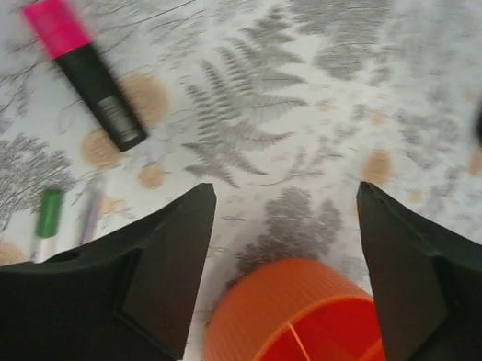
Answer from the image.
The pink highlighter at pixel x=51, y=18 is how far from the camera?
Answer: 8.6 inches
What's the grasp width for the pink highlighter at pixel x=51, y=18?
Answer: 0.9 inches
